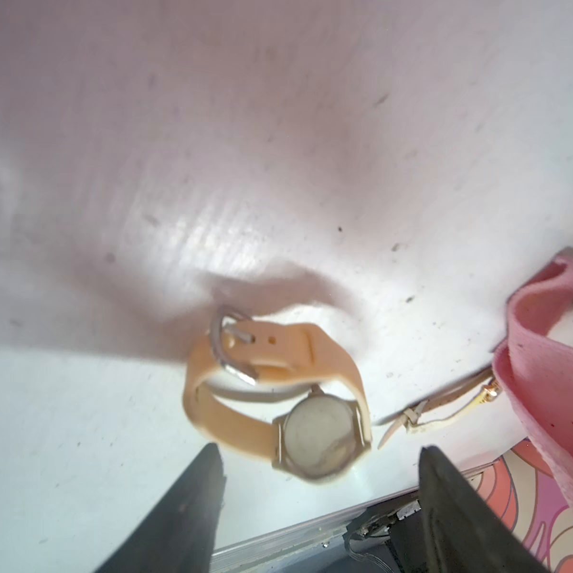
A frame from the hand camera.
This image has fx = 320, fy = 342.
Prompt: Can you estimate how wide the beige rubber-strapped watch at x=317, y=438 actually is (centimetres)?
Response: Roughly 6.6 centimetres

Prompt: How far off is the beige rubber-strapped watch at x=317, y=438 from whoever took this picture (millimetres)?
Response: Roughly 118 millimetres

